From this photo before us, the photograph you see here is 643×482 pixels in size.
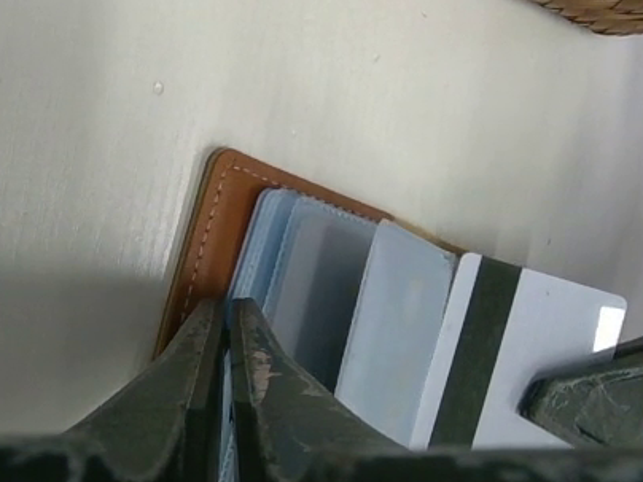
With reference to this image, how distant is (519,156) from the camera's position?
0.764 feet

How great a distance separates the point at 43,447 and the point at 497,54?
209 millimetres

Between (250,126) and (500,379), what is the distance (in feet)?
0.331

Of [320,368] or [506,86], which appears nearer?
[320,368]

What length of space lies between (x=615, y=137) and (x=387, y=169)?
13.1 centimetres

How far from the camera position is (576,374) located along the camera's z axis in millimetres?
201

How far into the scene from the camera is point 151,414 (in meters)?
0.083

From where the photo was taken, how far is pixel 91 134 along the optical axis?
128 mm

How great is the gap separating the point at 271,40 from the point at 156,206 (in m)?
0.047

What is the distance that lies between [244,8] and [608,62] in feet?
0.560

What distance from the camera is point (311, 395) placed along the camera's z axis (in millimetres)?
93

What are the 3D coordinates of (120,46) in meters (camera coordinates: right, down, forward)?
(-0.039, -0.038, 0.130)

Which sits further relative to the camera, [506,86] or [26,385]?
[506,86]

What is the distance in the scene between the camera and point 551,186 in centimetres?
25.0

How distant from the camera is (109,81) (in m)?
0.129

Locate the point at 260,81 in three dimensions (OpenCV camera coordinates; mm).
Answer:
(-14, -36, 155)

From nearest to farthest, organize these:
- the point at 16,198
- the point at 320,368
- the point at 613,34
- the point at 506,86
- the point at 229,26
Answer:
the point at 16,198
the point at 229,26
the point at 320,368
the point at 506,86
the point at 613,34

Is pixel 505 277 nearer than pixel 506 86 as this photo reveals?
Yes

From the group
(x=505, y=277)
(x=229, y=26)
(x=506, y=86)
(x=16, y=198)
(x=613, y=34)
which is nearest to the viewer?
(x=16, y=198)

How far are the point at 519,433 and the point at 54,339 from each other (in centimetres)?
13.4

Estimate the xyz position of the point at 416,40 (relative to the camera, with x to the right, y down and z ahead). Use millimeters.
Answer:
(25, -55, 191)

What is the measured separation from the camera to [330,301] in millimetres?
167

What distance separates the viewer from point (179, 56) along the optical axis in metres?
0.139
